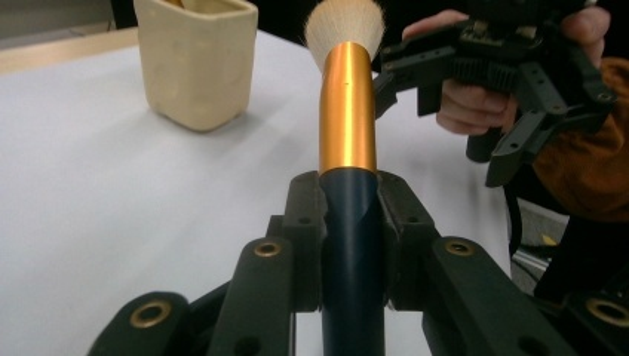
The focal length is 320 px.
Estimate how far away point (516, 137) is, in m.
0.155
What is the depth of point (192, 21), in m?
0.242
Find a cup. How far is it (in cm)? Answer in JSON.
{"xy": [195, 33], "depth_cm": 24.8}
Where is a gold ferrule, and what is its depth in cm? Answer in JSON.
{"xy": [346, 106], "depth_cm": 9.0}
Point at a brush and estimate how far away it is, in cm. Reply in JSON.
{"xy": [343, 24], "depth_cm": 9.9}
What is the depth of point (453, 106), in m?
0.244
